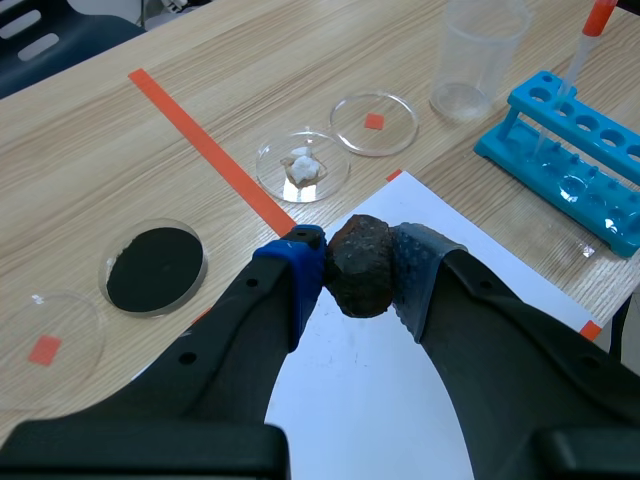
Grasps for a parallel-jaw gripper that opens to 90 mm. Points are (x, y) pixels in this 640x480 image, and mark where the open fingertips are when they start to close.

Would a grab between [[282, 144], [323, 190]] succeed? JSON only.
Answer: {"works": true}

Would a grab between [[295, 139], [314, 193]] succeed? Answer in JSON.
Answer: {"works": true}

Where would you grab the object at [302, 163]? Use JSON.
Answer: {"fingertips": [[290, 139], [315, 196]]}

